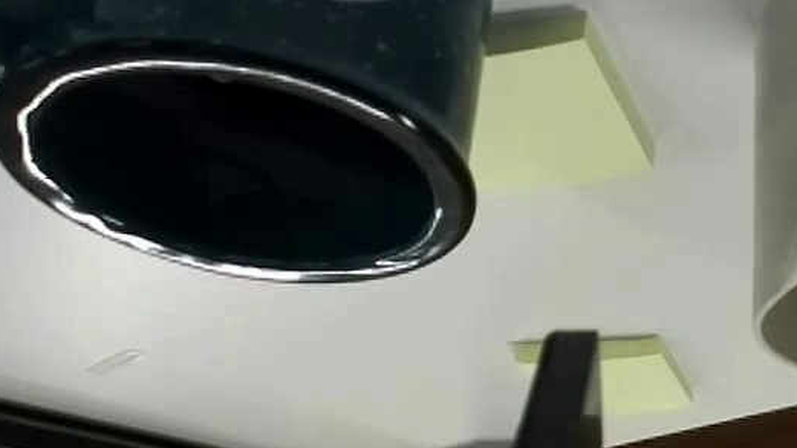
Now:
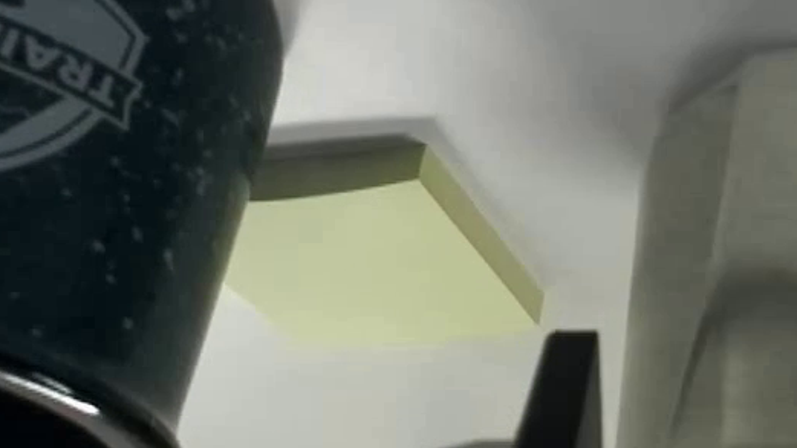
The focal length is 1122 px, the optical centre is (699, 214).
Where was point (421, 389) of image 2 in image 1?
[538, 238]
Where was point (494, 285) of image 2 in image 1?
[625, 131]
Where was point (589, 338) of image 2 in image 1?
on the gripper
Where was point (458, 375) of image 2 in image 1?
[572, 224]
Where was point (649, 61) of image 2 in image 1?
out of view
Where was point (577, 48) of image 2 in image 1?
out of view
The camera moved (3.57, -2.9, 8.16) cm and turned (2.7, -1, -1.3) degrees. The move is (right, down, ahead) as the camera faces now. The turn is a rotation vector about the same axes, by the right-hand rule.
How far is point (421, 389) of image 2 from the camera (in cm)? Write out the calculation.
In image 1: (538, 238)
Lens distortion: small
With the camera's turn undone = (538, 238) rotated by (-2.7, 1, 1.3) degrees = (557, 287)
Disparity in x = 557 - 421 = 136 px
Pixels from centre = 557 - 699 = -142 px
Depth = (focal length · move right - pixels from centre · move ahead) / disparity = (1122 · 3.57 - (-142) · 8.16) / 136 = (4005.54 - (-1158.72)) / 136 = 5164.26 / 136 = 38.0 cm
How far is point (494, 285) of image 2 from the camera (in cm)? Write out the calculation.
In image 1: (625, 131)
Lens distortion: small
With the camera's turn undone = (625, 131) rotated by (-2.7, 1, 1.3) degrees = (646, 183)
Disparity in x = 646 - 494 = 152 px
Pixels from centre = 646 - 699 = -53 px
Depth = (focal length · move right - pixels from centre · move ahead) / disparity = (1122 · 3.57 - (-53) · 8.16) / 152 = (4005.54 - (-432.48)) / 152 = 4438.02 / 152 = 29.2 cm
